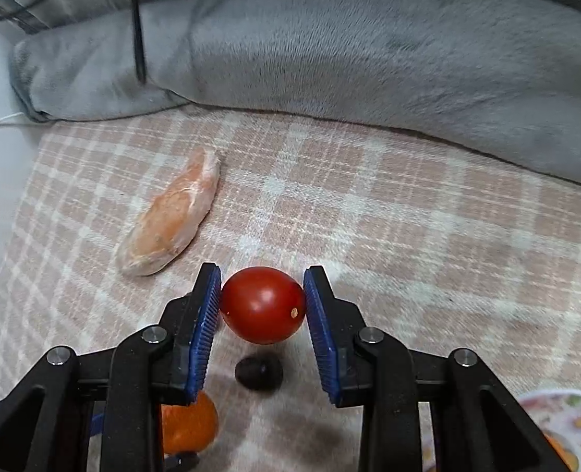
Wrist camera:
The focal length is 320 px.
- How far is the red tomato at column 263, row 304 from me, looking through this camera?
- 11.5 centimeters
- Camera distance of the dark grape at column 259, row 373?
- 15.0 centimeters
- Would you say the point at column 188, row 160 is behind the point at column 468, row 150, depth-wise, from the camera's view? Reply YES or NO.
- YES
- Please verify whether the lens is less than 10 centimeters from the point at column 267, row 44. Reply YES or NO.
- NO
